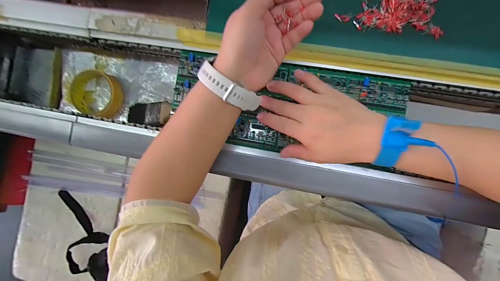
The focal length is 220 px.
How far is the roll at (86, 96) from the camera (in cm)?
43.0
